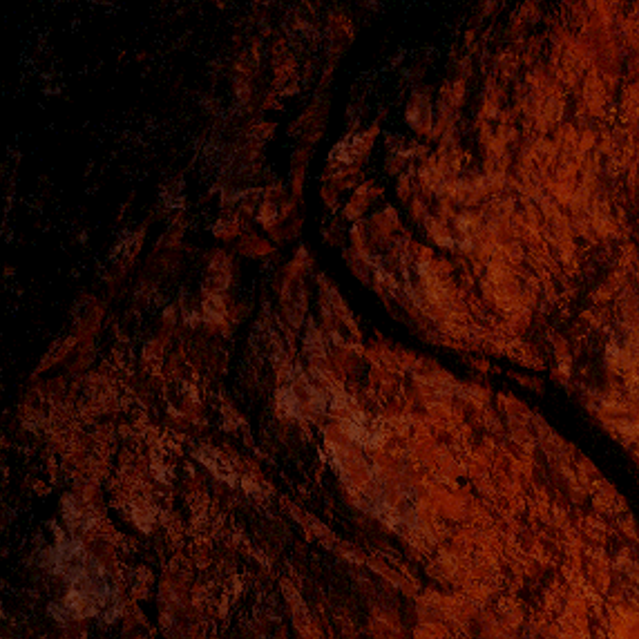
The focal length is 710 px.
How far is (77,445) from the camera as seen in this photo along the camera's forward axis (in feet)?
4.72

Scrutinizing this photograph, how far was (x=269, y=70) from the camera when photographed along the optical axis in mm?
1726

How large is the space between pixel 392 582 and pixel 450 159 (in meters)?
0.78

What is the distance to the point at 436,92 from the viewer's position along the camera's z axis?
1.44 metres

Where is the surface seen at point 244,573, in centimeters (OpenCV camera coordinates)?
(-13, 46, 126)

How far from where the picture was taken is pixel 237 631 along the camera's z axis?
1224 mm

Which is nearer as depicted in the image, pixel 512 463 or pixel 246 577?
pixel 512 463

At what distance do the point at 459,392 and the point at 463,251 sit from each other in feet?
0.89

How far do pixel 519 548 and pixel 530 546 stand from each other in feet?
0.06

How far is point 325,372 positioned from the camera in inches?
51.4

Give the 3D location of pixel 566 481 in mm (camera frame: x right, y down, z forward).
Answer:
(422, 278, 1155)

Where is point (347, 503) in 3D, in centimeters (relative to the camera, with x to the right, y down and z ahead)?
(5, 32, 120)

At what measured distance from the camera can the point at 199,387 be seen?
1.41 meters

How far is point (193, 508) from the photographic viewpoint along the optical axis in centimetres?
133

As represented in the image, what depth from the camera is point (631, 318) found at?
127 cm

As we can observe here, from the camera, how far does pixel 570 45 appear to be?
1.30 meters

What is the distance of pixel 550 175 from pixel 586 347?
337 millimetres

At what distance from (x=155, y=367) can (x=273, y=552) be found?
45 cm

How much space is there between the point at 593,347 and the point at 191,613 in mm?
863
